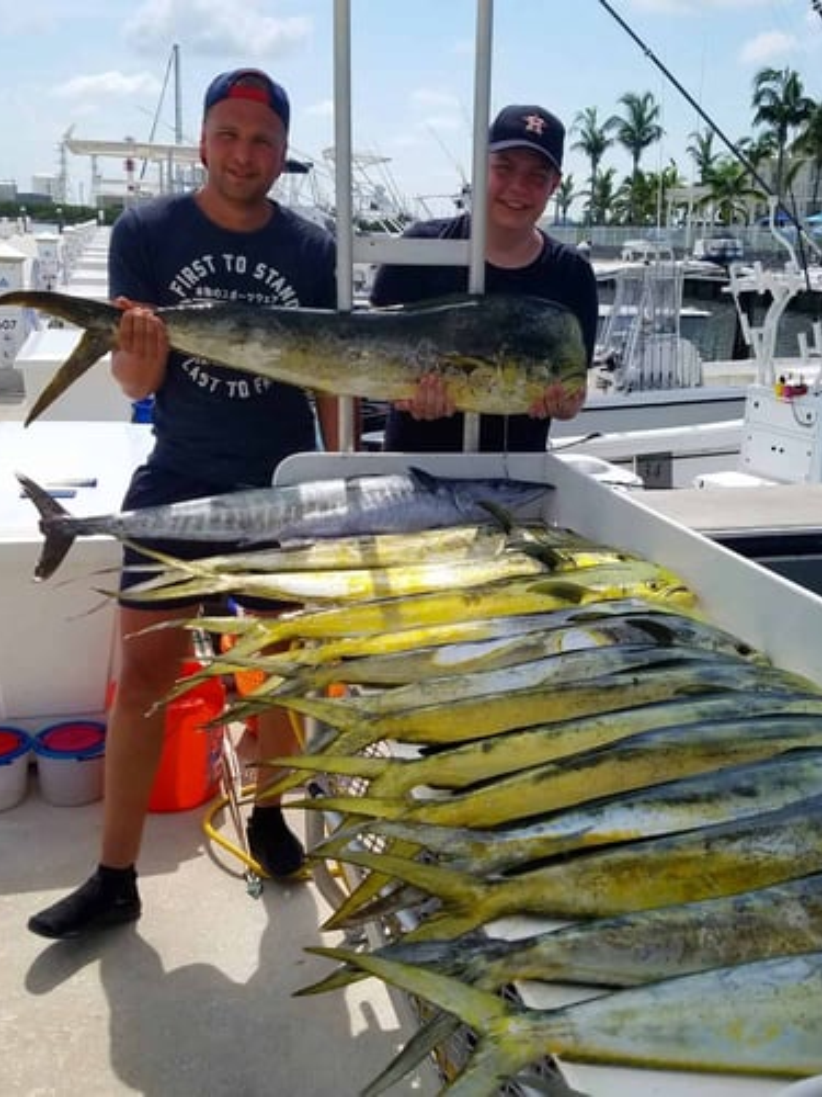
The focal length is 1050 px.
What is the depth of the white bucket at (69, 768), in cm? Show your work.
Opposite edges: (69, 720), (69, 807)
Real span ~ 30.5 cm
Span in pixels = 807 - 720 = 87 px
Depth = focal length * real span / span in pixels = 1050 * 30.5 / 87 = 368.1 cm
